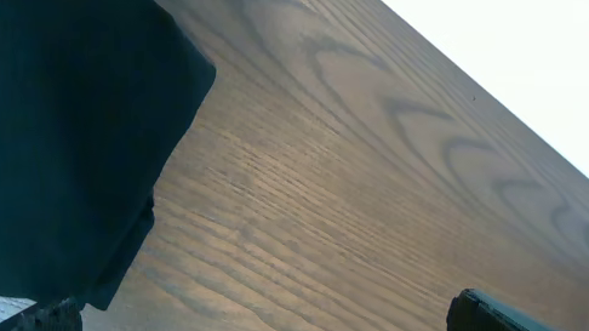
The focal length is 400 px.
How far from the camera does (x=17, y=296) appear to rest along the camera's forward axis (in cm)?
21.3

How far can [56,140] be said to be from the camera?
0.22m

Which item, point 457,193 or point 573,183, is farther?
point 573,183

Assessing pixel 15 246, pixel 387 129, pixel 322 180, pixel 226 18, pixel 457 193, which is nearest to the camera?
pixel 15 246

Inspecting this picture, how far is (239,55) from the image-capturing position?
335mm

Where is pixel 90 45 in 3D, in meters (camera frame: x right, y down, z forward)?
(-0.124, -0.073, 0.231)

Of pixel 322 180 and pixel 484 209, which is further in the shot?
pixel 484 209

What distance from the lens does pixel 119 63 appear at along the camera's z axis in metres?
0.24

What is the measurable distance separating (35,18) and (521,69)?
465mm

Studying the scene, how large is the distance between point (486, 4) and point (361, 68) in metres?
0.12

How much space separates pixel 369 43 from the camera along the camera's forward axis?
0.42 metres

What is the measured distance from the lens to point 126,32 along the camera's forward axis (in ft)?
0.80

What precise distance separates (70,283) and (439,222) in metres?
0.38

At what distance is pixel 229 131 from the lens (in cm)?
32.5

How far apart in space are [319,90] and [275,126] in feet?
0.20

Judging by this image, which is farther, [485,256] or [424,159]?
[485,256]

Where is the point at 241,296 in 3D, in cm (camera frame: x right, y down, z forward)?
(-4.4, 10.8, 32.0)

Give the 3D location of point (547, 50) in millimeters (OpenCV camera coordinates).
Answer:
(252, -115, 413)

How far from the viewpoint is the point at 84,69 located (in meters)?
0.23

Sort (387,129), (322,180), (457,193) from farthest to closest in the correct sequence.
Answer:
(457,193) → (387,129) → (322,180)

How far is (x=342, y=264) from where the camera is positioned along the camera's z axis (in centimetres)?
37.8

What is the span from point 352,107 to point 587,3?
210 mm

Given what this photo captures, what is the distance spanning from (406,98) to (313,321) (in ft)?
0.83
